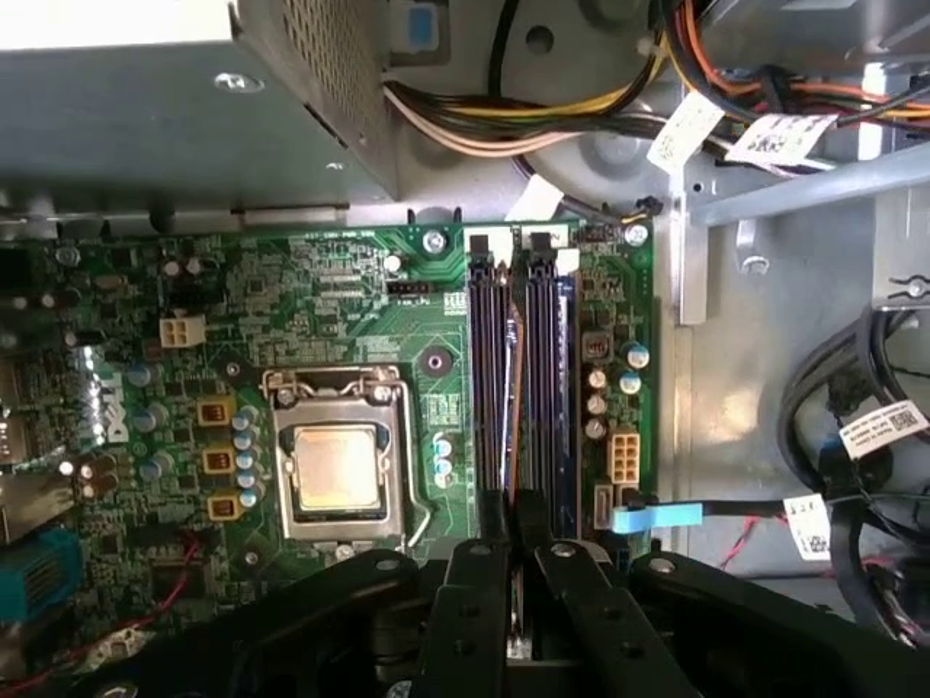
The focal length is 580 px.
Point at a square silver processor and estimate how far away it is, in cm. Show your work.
Location: (334, 457)
Edges: (334, 425), (338, 510)
Size in the image = √((338 - 334)² + (510 - 425)²) = 85 px
True size ≈ 3.3 cm
Depth = focal length × true size / size in the image = 580 × 3.3 / 85 = 22.5 cm
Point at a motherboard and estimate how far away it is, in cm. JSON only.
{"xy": [243, 410], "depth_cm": 21.0}
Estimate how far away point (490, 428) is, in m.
0.208
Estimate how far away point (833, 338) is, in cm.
22.0
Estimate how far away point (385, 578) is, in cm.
10.6
